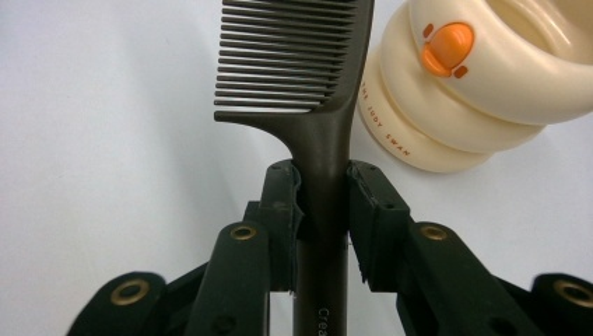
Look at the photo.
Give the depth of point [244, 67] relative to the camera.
About 0.084 m.

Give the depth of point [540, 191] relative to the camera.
About 0.214 m.

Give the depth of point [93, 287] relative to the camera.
About 0.143 m.

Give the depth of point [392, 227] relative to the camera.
About 0.068 m.

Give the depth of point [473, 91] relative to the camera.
About 0.126 m.

